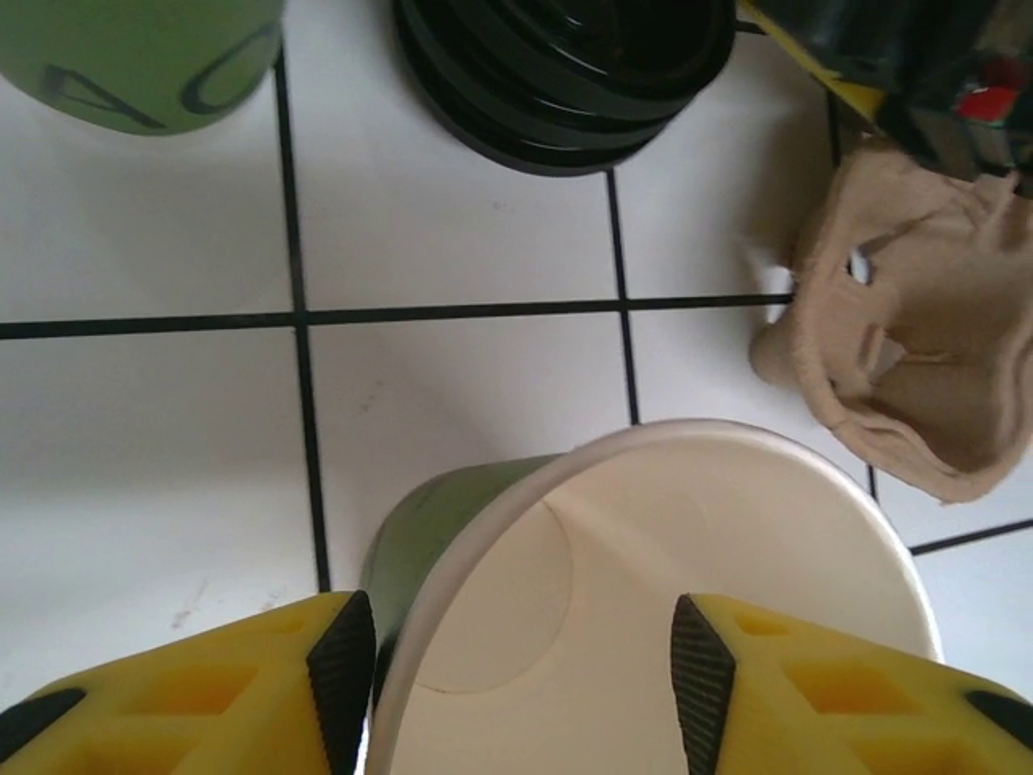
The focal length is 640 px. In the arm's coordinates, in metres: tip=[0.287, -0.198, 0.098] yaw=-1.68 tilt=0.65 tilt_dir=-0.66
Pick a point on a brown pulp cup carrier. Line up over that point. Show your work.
Brown pulp cup carrier: pixel (922, 339)
Going straight down, the gripper lands at: (405, 543)
Error right in the image ≈ 0.190 m
Error up in the image ≈ 0.065 m
Image right, in the arm's axes = (cos(yaw), sin(yaw)) = (cos(-1.68), sin(-1.68)) = (-0.109, -0.994)
Image up, in the arm's axes = (-sin(yaw), cos(yaw)) = (0.994, -0.109)
Move = error right × image right + error up × image up = 0.190 × (-0.109, -0.994) + 0.065 × (0.994, -0.109) = (0.044, -0.196) m
Goal = tip + move = (0.287, -0.198) + (0.044, -0.196) = (0.331, -0.394) m
Length of the move = √(0.044² + (-0.196)²) = 0.201 m
Already lined up (within 0.02 m)? 0.201 ≥ 0.02, so no
